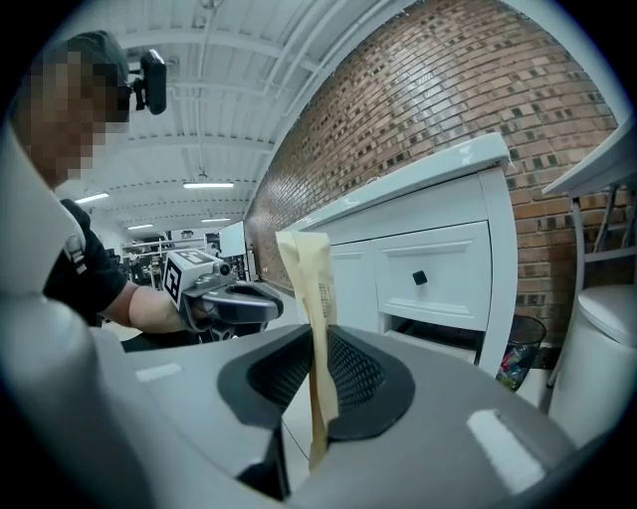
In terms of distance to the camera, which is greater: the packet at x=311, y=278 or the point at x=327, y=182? point at x=327, y=182
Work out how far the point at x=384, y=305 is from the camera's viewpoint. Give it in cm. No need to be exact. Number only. 41
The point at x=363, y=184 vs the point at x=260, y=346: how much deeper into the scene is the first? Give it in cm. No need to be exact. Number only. 85
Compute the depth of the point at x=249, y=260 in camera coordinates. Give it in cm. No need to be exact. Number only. 379
